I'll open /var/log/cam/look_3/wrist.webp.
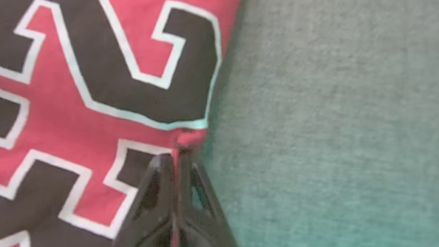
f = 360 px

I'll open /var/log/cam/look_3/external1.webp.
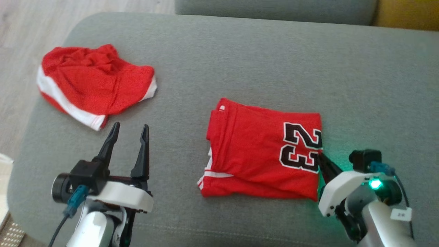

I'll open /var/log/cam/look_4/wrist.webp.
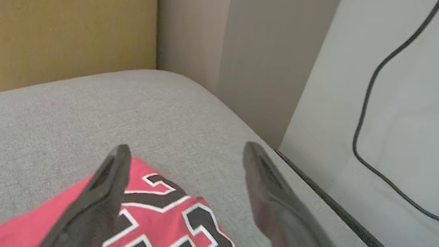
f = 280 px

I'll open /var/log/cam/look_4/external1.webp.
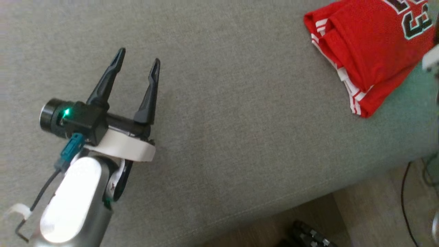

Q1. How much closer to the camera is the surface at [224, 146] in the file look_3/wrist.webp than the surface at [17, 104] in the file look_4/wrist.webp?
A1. 17 centimetres

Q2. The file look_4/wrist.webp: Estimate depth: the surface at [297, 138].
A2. about 65 centimetres

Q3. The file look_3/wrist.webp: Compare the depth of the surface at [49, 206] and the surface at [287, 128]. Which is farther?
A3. the surface at [287, 128]

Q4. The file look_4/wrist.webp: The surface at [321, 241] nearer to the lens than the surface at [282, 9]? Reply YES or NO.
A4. YES

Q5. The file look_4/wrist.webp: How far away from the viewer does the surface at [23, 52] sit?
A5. about 39 centimetres

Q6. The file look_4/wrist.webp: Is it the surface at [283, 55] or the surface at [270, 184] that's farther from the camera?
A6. the surface at [283, 55]

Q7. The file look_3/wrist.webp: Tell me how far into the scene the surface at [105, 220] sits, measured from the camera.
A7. about 9 centimetres

